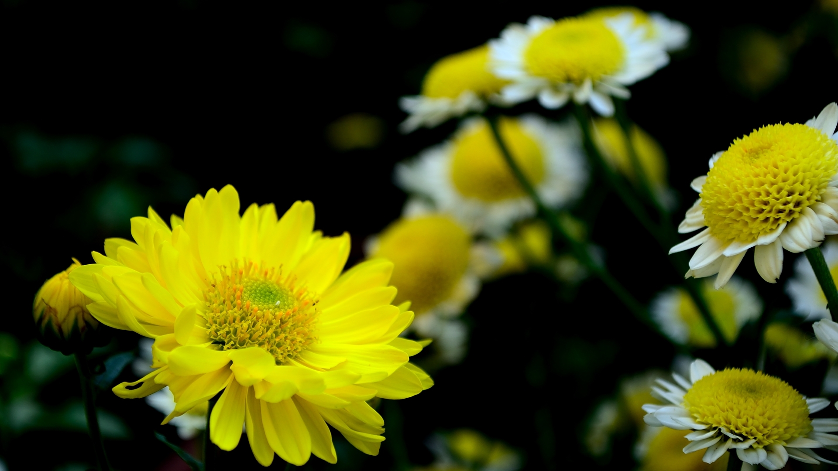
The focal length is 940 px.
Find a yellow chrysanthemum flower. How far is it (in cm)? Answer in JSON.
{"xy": [259, 326], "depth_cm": 13.0}
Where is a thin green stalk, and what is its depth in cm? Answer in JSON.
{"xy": [564, 235], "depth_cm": 16.7}
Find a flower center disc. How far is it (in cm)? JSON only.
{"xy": [749, 406], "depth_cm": 12.1}
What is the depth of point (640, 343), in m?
0.215
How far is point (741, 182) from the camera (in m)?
0.126
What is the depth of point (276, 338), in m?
0.131
